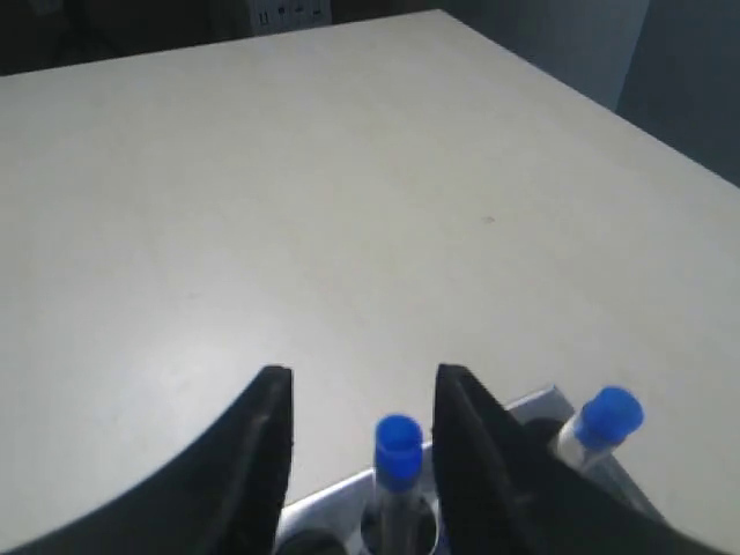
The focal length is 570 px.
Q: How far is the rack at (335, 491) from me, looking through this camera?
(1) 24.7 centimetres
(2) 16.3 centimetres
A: 2
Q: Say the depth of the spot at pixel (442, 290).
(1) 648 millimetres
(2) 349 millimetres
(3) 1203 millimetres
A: 2
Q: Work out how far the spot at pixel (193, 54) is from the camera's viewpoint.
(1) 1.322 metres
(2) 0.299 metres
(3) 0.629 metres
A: 3
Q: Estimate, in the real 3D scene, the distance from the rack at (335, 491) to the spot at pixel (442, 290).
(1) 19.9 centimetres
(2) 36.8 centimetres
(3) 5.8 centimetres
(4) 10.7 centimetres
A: 1
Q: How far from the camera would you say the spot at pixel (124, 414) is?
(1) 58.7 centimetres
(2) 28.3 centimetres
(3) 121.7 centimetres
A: 2
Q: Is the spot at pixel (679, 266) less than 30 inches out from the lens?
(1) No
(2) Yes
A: 2
